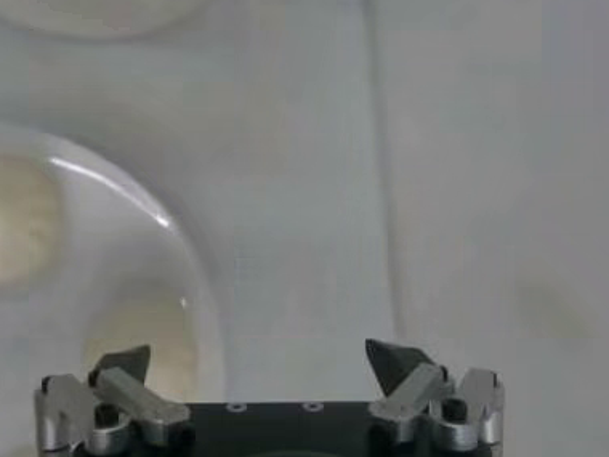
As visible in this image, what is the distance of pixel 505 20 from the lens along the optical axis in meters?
0.442

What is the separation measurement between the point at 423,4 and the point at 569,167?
211 mm

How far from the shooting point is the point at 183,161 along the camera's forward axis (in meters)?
0.405

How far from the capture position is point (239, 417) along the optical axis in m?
0.154

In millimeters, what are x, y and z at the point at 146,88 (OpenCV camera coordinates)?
(-122, -108, 397)

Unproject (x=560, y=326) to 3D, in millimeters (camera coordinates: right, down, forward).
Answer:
(182, 70, 403)

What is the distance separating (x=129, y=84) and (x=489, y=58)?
291 millimetres

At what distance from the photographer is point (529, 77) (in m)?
0.425

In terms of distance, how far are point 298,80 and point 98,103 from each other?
0.190 meters

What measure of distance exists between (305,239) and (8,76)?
0.862ft

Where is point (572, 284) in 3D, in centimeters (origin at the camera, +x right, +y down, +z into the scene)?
(18.7, 4.0, 39.7)

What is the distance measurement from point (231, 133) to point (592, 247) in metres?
0.277

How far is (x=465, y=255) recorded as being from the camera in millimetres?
466

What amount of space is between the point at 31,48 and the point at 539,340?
42.5cm

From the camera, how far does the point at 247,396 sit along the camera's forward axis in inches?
15.92

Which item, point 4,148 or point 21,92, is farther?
point 21,92

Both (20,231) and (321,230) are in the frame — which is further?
(321,230)

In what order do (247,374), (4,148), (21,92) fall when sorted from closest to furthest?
(4,148) < (21,92) < (247,374)

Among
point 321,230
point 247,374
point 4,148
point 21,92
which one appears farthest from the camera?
point 321,230

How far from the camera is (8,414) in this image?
303 millimetres

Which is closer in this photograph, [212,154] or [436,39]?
[212,154]

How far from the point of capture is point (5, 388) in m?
0.304

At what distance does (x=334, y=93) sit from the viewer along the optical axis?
1.673 feet
